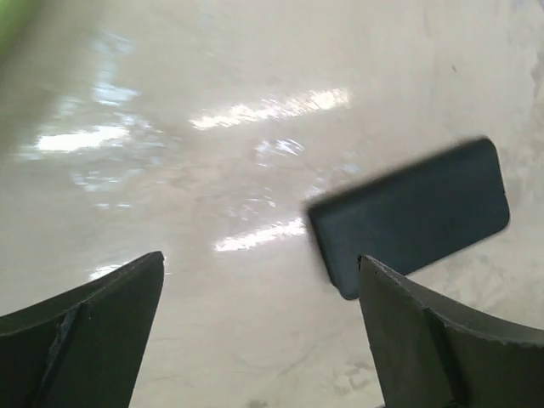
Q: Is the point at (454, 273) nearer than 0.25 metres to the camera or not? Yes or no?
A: No.
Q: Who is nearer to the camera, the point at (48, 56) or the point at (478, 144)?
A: The point at (48, 56).
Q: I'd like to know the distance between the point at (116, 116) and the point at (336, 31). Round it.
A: 0.21 metres.
